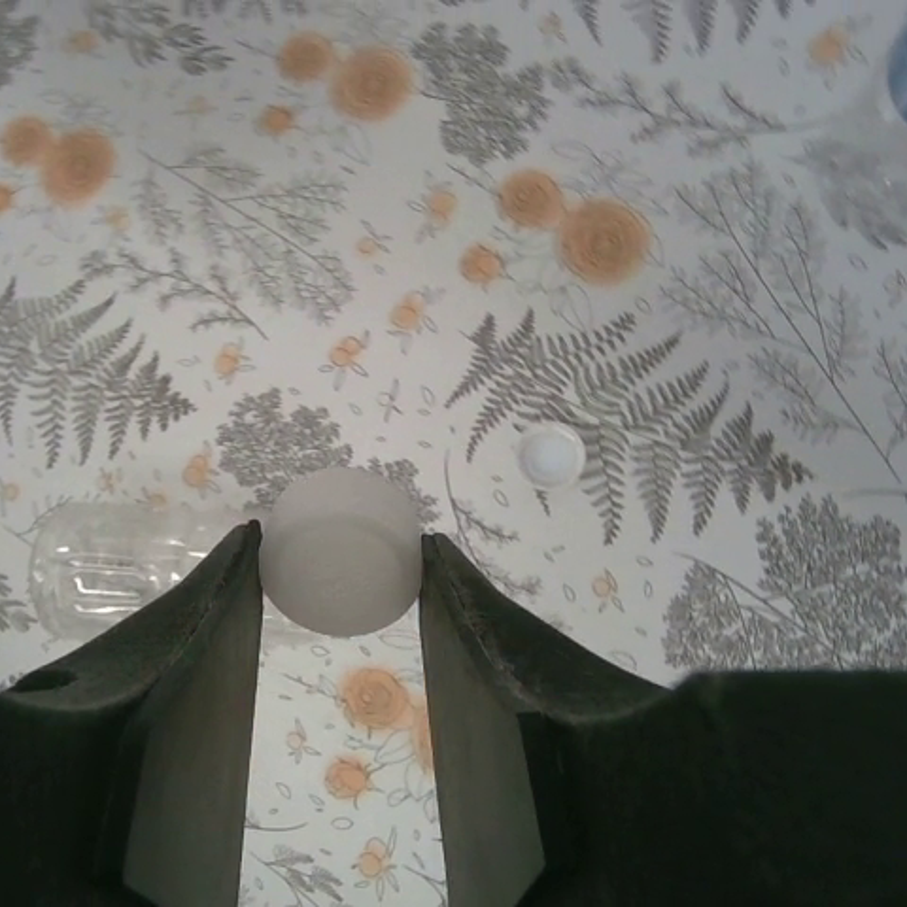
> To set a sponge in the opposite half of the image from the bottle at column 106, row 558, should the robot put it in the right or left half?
Right
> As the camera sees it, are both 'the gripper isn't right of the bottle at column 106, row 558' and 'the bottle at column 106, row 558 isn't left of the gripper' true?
No
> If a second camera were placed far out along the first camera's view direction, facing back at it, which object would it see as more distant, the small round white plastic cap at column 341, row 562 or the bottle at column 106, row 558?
The small round white plastic cap
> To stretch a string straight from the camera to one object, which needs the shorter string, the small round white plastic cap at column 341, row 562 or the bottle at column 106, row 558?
The small round white plastic cap
